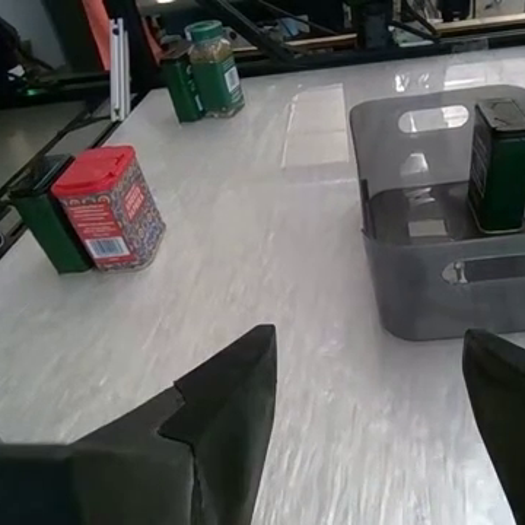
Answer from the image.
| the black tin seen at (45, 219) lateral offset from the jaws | 226 millimeters left |
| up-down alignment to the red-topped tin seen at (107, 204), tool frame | 23 millimeters down |
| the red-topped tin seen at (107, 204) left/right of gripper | left |
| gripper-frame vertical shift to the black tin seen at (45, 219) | 36 millimeters down |
